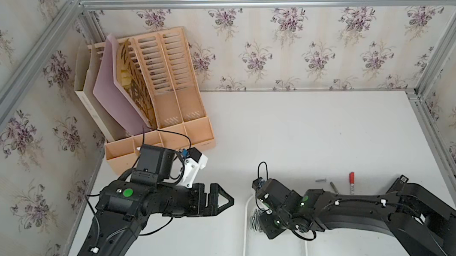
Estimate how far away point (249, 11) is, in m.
1.029
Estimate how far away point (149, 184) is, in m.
0.565
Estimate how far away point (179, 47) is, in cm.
107.9
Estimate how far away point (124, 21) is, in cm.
105.2
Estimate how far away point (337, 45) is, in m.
1.129
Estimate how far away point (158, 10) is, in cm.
102.3
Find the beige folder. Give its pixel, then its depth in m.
(86, 75), 0.840 m
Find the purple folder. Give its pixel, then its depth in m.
(108, 91), 0.860 m
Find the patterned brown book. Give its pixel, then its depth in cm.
(131, 79), 99.4 cm
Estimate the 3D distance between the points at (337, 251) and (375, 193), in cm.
22.0
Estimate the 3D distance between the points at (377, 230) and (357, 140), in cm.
58.0
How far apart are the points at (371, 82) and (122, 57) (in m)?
0.914
